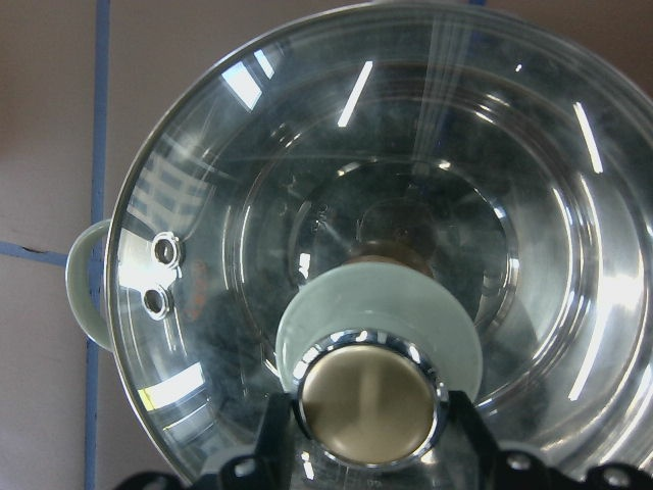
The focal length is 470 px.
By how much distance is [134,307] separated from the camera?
21.0cm

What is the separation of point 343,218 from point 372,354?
0.155 meters

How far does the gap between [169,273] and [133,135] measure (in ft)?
0.542

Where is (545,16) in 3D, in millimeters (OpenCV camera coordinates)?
(125, -133, 277)

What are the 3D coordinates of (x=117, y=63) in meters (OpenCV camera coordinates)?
(-0.149, -0.124, 0.326)

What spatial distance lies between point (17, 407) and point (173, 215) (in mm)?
321

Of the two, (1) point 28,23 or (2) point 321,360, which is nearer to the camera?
(2) point 321,360

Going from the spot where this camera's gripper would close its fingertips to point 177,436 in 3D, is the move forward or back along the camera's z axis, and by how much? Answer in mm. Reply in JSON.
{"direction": "forward", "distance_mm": 56}

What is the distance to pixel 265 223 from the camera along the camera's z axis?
255 millimetres

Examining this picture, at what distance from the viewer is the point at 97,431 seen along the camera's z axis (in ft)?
1.297

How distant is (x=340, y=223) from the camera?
28.3 centimetres

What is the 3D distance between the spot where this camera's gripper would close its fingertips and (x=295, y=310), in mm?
43

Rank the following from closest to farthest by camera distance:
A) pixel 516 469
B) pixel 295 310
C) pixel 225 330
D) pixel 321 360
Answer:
pixel 516 469 → pixel 321 360 → pixel 295 310 → pixel 225 330

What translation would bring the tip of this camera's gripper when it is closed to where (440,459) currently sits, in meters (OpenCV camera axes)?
(0.032, 0.026, 0.027)

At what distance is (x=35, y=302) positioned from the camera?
37.9cm

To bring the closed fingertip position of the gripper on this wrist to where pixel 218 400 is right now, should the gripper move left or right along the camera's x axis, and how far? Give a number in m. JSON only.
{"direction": "left", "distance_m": 0.066}

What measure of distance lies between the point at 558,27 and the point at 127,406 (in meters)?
0.414

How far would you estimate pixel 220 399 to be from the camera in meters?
0.231

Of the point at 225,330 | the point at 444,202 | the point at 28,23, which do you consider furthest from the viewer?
the point at 28,23

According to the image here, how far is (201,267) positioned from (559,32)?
24.5cm

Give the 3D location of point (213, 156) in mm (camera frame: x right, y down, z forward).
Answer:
(-53, -38, 210)

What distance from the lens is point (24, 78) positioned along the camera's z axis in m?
0.340

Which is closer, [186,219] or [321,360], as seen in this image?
[321,360]

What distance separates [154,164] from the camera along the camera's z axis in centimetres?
19.6

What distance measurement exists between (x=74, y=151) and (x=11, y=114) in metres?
0.056

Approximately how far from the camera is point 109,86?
33.1 centimetres

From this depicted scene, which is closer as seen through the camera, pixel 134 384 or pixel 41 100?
pixel 134 384
